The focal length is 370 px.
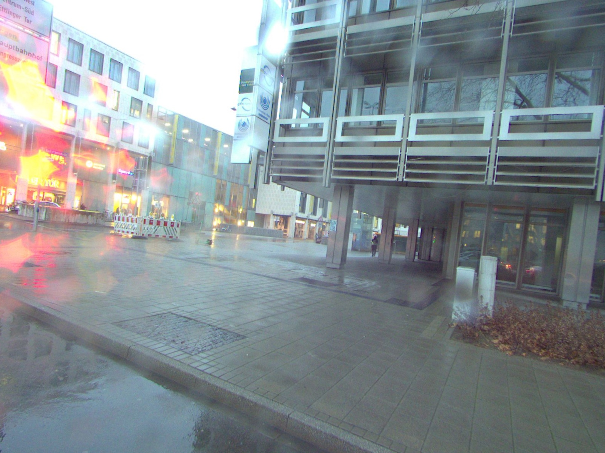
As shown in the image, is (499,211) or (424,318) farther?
(499,211)

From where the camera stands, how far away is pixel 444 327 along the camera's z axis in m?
6.83

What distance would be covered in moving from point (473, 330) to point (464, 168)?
23.9 feet

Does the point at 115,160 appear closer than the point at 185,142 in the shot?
Yes

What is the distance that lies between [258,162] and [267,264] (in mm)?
5150

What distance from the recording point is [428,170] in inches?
455

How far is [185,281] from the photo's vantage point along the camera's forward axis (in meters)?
8.02

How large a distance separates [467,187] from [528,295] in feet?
13.4

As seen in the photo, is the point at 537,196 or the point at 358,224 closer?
the point at 537,196

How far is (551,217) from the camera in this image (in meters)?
15.4

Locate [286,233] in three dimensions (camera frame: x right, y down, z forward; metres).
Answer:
(-3.42, 1.39, 79.72)

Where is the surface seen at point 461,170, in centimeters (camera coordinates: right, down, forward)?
(504, -172, 1205)

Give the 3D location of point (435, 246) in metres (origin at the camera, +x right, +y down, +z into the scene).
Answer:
(12.11, 1.78, 34.44)

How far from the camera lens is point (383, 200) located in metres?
17.6

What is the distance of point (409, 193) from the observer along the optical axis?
14.3 meters

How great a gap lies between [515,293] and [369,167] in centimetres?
626

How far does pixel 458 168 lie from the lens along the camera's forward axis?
39.6 ft

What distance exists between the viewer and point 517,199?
12736 millimetres

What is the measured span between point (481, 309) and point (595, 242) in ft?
21.5

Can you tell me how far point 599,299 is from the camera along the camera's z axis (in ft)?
44.7

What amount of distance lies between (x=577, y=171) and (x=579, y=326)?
629 centimetres

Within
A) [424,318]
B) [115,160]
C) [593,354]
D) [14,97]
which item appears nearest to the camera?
[593,354]

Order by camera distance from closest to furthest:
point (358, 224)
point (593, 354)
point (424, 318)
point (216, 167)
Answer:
1. point (593, 354)
2. point (424, 318)
3. point (358, 224)
4. point (216, 167)
